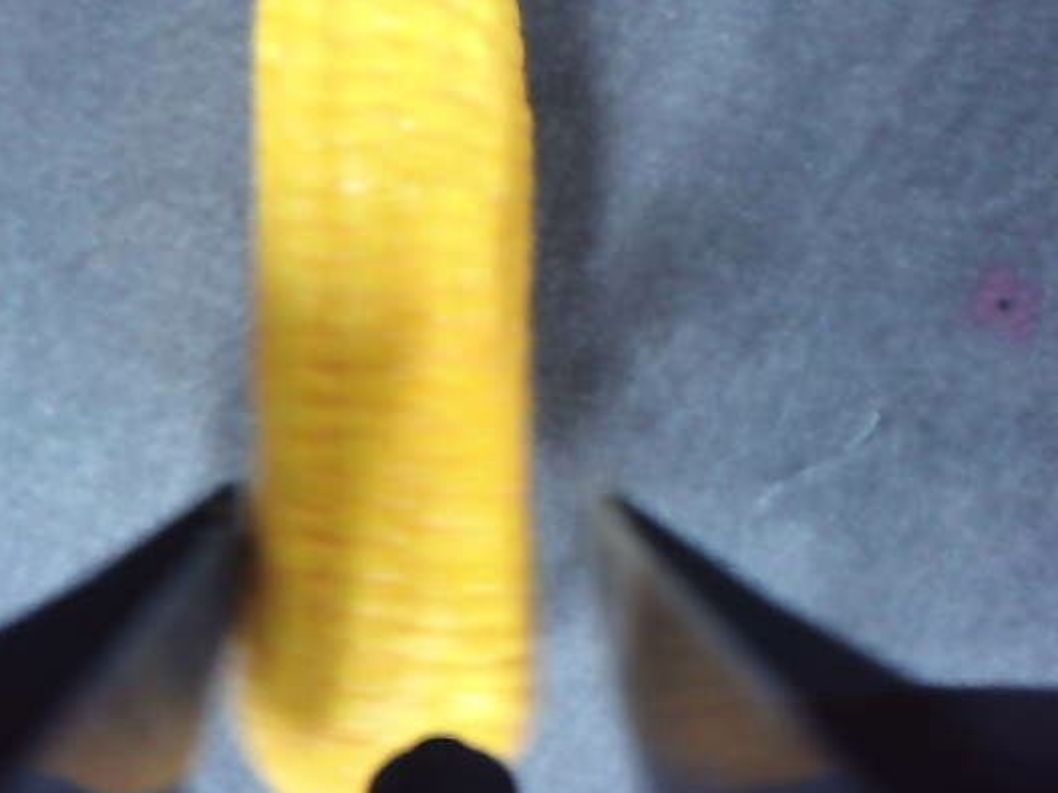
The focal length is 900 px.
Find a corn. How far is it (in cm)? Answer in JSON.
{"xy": [391, 333], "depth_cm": 10.8}
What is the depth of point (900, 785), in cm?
6.4
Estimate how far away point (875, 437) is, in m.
0.142
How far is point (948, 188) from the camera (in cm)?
13.7
